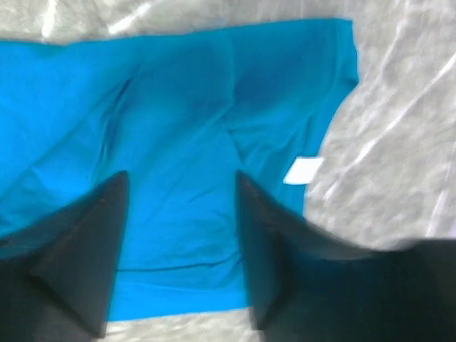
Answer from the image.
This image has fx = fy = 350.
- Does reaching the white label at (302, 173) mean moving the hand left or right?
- Right!
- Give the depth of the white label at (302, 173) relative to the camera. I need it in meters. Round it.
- It's 0.27 meters away.
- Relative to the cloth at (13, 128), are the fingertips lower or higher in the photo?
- In the photo, the fingertips appear lower than the cloth at (13, 128).
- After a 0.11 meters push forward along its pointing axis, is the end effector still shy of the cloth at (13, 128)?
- no
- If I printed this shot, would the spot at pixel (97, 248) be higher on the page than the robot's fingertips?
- No.
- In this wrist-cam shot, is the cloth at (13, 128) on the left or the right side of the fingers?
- For the cloth at (13, 128), it's left.
